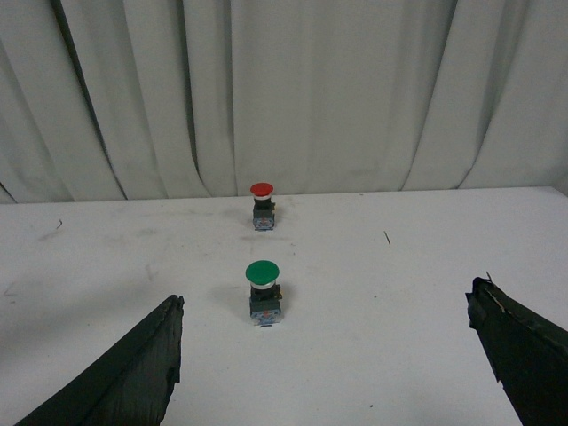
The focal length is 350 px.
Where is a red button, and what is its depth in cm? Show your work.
Position in the image: (261, 190)
Opposite edges: (250, 189), (272, 189)
Span in pixels = 272 - 250 = 22 px
Actual span ~ 3.7 cm
Distance = focal length * actual span / span in pixels = 350 * 3.7 / 22 = 58.9 cm
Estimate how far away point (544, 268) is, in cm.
50.9
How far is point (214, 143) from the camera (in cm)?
63.2
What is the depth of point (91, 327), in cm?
43.5
